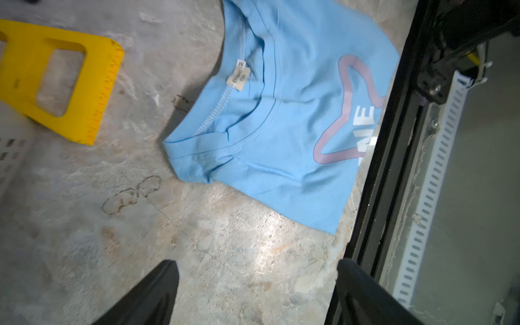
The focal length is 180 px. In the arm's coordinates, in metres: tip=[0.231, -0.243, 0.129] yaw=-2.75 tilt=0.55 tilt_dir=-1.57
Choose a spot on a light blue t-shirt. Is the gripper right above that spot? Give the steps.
Light blue t-shirt: pixel (277, 139)
Going straight down, the gripper lands at: (233, 212)
Error right in the image ≈ 0.052 m
Error up in the image ≈ 0.081 m
Image right, in the arm's axes = (cos(yaw), sin(yaw)) = (cos(-2.75), sin(-2.75)) = (-0.924, -0.382)
Image up, in the arm's axes = (-sin(yaw), cos(yaw)) = (0.382, -0.924)
Move = error right * image right + error up * image up = 0.052 * (-0.924, -0.382) + 0.081 * (0.382, -0.924) = (-0.017, -0.095) m
New position = tip + move = (0.231, -0.243) + (-0.017, -0.095) = (0.214, -0.338) m
Length of the move = sqrt((-0.017)^2 + (-0.095)^2) = 0.097 m
Lined up (within 0.02 m)? 0.097 >= 0.02, so no
